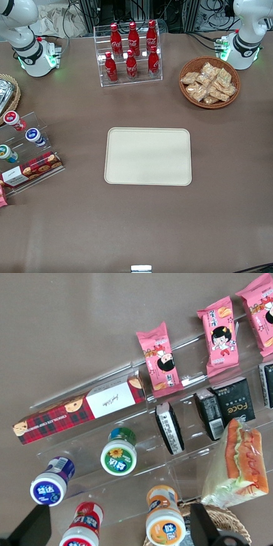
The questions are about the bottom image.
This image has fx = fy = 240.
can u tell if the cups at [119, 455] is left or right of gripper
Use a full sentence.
The lateral correction needed for the cups at [119, 455] is to the left.
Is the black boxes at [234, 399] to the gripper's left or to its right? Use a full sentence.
The black boxes at [234, 399] is positioned to the gripper's right.
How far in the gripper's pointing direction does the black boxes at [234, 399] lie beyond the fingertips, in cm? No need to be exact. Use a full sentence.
Projected onto the approach axis, the distance from the fingertips to the black boxes at [234, 399] comes to 24 centimeters.
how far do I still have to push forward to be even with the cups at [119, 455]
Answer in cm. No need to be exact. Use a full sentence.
The gripper's remaining advance to be level with the cups at [119, 455] is 21 centimeters.
